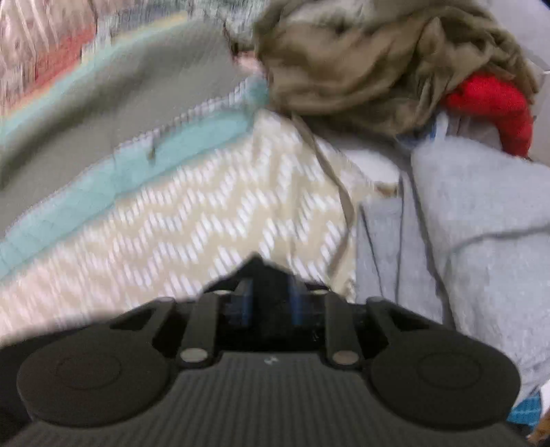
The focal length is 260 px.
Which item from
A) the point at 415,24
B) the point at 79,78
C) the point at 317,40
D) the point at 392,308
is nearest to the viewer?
the point at 392,308

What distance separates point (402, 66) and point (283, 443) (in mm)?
226

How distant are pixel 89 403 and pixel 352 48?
0.244 m

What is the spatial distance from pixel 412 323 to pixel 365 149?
0.573 ft

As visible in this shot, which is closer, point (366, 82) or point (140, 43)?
point (366, 82)

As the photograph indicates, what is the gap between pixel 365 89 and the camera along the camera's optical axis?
6.87 inches

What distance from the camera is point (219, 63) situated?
0.881 feet

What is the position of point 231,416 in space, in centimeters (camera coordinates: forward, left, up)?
(3.7, 0.7, -3.6)

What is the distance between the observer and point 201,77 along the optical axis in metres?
0.259

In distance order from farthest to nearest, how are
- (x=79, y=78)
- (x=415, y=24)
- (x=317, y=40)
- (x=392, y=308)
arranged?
(x=79, y=78)
(x=317, y=40)
(x=415, y=24)
(x=392, y=308)

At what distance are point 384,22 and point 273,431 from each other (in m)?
0.240

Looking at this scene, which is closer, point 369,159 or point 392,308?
point 392,308

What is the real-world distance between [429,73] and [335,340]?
0.204 meters

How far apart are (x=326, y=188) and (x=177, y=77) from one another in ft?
0.735

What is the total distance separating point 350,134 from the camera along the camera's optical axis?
22.1 cm

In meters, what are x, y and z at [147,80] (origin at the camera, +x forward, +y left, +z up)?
(0.263, 0.157, 0.182)

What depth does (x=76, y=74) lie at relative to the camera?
240 millimetres

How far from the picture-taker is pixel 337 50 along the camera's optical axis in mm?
171

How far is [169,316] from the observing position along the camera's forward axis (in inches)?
2.91

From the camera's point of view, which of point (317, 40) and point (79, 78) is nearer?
point (317, 40)

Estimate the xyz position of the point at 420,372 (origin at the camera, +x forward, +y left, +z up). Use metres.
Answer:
(0.045, -0.035, -0.035)

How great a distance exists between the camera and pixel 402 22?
0.436ft

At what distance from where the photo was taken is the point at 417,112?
0.554 feet
